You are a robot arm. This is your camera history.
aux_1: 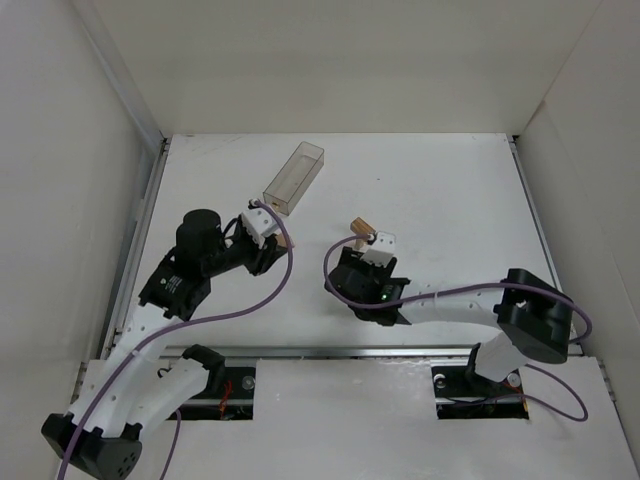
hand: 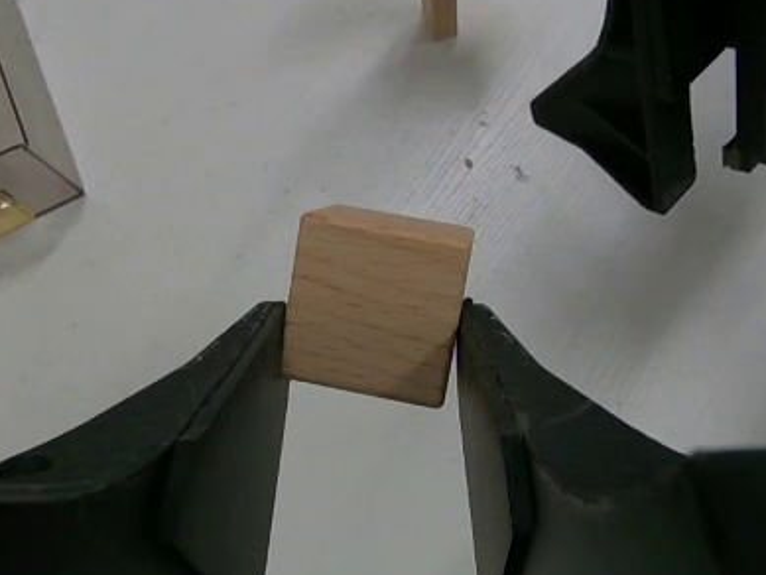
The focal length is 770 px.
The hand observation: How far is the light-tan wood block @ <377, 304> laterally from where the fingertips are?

0.2 cm right

